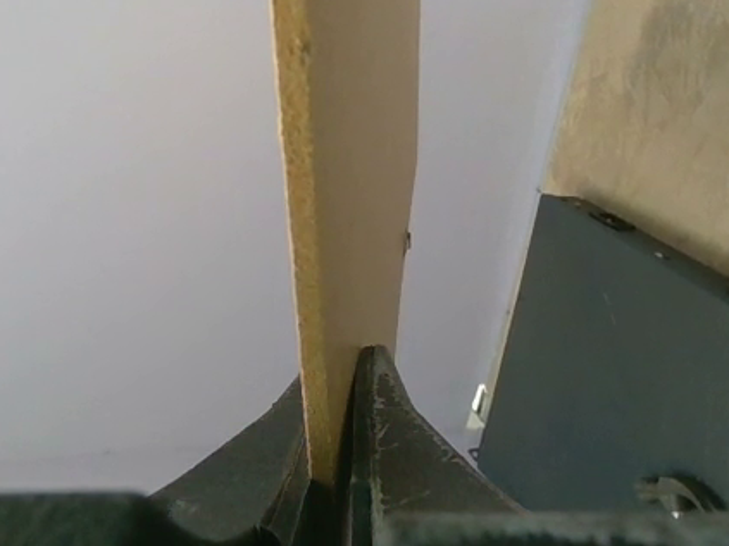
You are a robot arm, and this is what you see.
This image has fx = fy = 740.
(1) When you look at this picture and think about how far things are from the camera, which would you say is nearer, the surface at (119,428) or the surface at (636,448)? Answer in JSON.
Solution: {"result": "surface at (636,448)"}
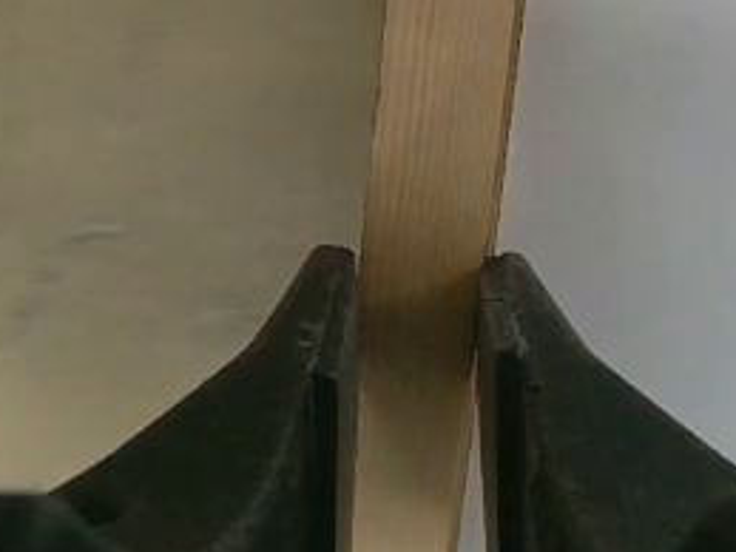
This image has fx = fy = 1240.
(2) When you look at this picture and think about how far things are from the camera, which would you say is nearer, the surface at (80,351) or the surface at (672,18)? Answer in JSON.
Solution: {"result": "surface at (672,18)"}
